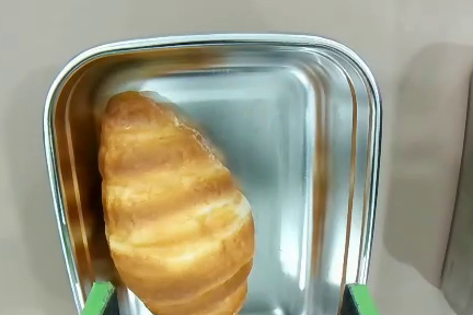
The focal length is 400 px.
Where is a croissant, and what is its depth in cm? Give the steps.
Position in the image: (179, 219)
Endpoints: (105, 231), (251, 215)
Span in pixels = √((251 - 105)² + (231 - 215)²) = 147 px
True span ≈ 6.6 cm
Distance from the camera = focal length · true span / span in pixels = 400 · 6.6 / 147 = 18.0 cm
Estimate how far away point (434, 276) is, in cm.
24.0
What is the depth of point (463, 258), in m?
0.208
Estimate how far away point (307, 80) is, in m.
0.185
